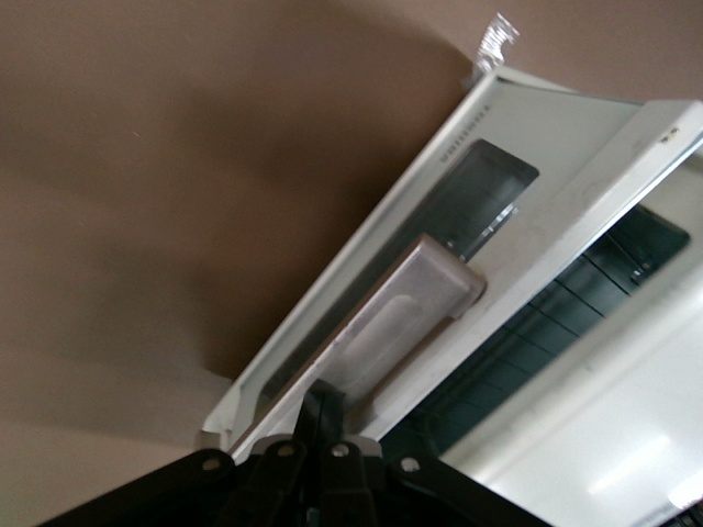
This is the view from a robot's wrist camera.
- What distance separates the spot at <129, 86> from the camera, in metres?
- Close to 0.234 metres.
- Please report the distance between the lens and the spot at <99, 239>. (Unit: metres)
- It's 0.279 metres away.
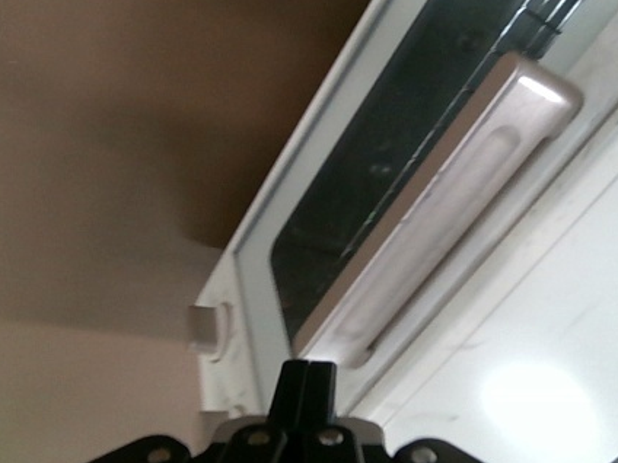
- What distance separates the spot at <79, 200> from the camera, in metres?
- Close to 0.370 metres.
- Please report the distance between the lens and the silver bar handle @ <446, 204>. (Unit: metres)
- It's 0.176 metres away.
